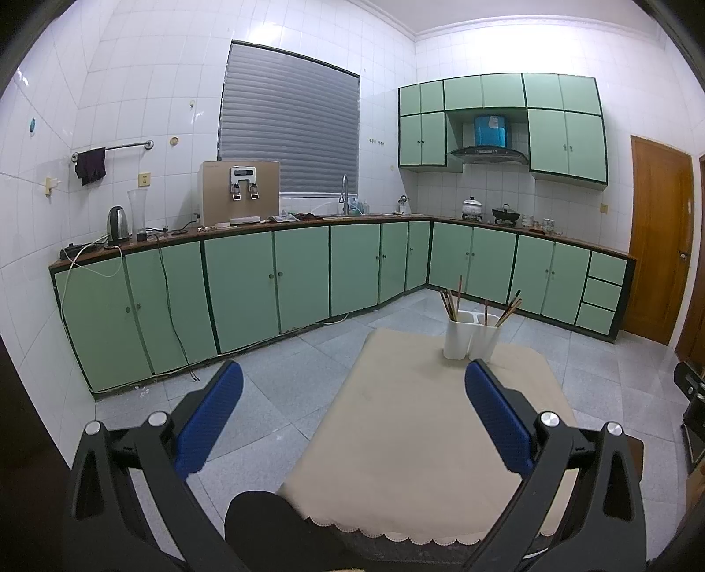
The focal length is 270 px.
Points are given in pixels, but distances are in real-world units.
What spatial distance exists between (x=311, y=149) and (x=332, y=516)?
244.4cm

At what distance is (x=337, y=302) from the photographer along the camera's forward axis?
2046 mm

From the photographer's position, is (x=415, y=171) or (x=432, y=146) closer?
(x=432, y=146)

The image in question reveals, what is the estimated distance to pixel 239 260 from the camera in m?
1.437

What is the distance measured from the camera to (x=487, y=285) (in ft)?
8.037

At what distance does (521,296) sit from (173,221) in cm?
292.9

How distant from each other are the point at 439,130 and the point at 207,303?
2755 millimetres

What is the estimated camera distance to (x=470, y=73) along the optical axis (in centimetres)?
232.3

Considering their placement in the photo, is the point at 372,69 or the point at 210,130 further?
the point at 372,69

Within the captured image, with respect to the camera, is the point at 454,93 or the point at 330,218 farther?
the point at 454,93

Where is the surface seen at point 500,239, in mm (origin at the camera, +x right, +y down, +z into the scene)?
(1365, -461, 2248)

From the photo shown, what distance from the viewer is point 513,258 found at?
2194 mm

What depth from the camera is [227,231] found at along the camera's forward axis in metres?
1.344

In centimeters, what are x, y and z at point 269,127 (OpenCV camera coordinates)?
(-67.4, -128.3, 181.0)

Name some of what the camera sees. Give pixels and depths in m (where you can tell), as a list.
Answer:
- water dispenser (240, 192)
- kettle (117, 225)
- beige cloth (423, 431): 0.467 m

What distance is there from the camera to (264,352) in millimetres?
1638

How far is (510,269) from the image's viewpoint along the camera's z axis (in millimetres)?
2240

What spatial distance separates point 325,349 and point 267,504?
4.632ft
